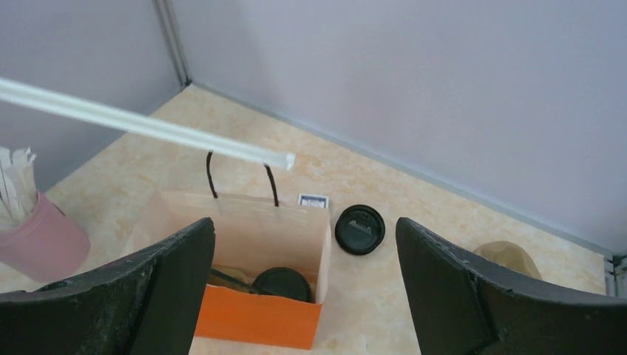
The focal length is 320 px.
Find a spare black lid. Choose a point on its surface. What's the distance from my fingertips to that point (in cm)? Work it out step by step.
Where the fingertips would meet: at (305, 223), depth ≈ 14.9 cm
Spare black lid: at (360, 230), depth ≈ 62.6 cm
Ahead = object depth - fingertip depth = 62.6 - 14.9 = 47.7 cm
Right of the fingertips ≈ 9.5 cm
Down from the fingertips ≈ 7.9 cm
Total distance = sqrt(ahead^2 + right^2 + down^2) = sqrt(47.7^2 + 9.5^2 + 7.9^2) = 49.3 cm
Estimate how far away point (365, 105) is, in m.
0.73
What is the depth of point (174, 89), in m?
0.96
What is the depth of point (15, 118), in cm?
63.1
